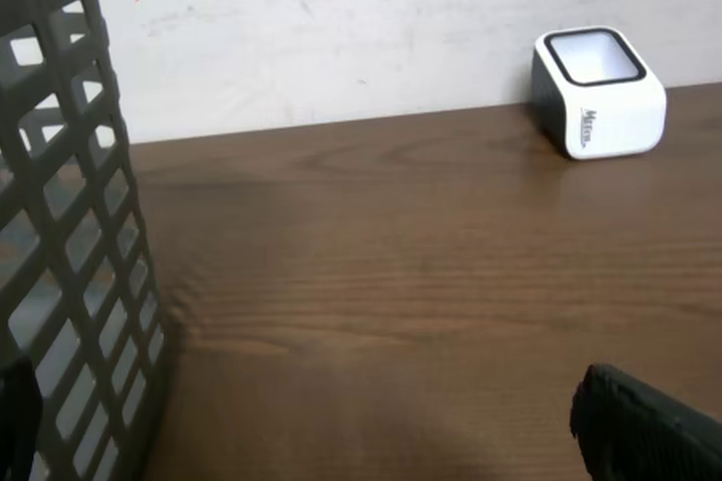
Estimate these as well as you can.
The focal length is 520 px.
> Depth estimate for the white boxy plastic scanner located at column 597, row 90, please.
44 cm.
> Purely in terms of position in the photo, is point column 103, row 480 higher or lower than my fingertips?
Lower.
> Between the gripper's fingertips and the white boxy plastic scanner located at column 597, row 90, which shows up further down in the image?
The gripper's fingertips.
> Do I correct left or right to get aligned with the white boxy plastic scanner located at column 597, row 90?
Right.
